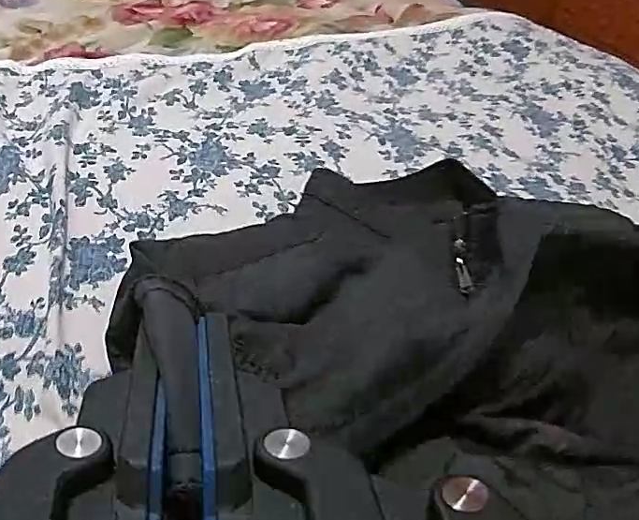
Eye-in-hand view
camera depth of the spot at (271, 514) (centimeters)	7.4
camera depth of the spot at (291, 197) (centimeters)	51.1
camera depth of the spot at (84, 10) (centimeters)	93.7
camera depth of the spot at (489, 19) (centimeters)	94.0
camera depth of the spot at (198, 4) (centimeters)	100.6
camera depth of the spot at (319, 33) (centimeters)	90.5
